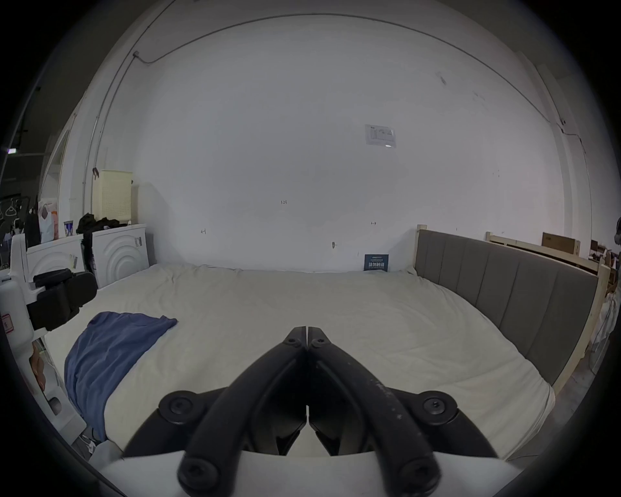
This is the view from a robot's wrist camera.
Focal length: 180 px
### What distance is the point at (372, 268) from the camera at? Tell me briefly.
The point at (372, 268) is at a depth of 1.260 metres.

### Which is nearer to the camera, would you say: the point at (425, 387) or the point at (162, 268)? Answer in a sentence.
For the point at (425, 387) versus the point at (162, 268), closer to the camera is the point at (425, 387).

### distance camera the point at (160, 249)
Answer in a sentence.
The distance from the camera to the point at (160, 249) comes out to 1.311 metres.

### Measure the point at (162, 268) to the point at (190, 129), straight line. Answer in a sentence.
The point at (190, 129) lies at a distance from the point at (162, 268) of about 1.155 metres.

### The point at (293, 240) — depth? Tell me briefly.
The point at (293, 240) is at a depth of 1.248 metres.

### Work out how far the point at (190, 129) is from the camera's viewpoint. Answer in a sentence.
From where the picture was taken, the point at (190, 129) is about 1.115 metres away.

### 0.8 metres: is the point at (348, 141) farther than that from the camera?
Yes

